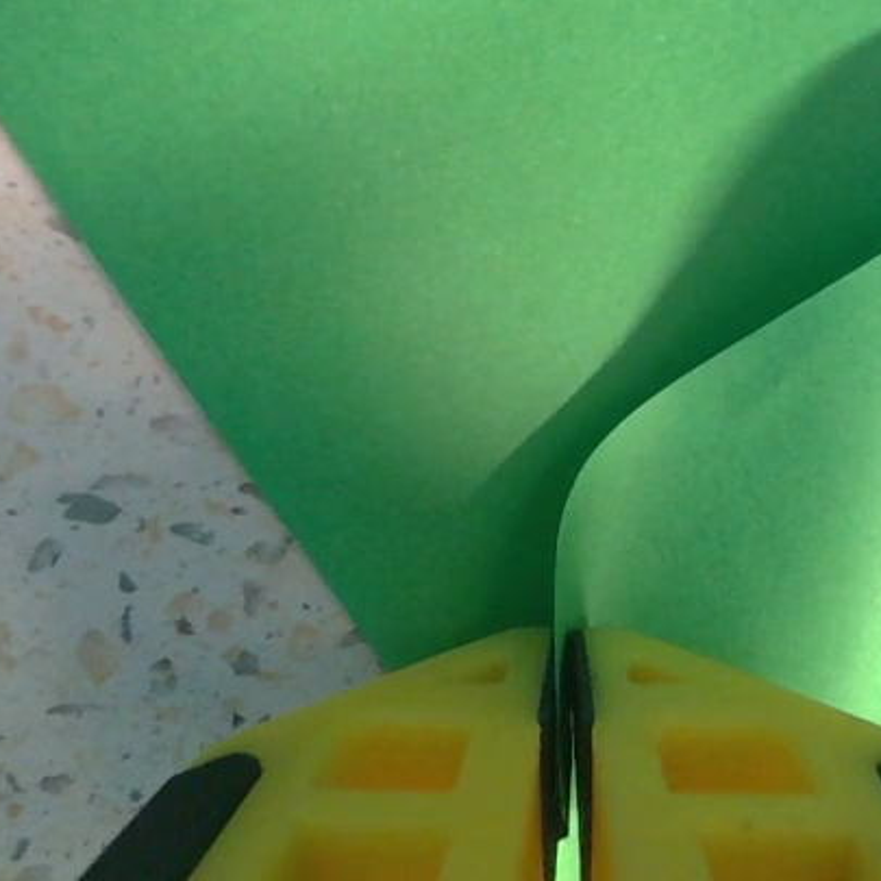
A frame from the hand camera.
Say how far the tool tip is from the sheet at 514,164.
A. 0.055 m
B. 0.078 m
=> A.
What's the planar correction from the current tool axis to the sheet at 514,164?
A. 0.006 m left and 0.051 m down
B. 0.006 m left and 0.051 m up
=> B.
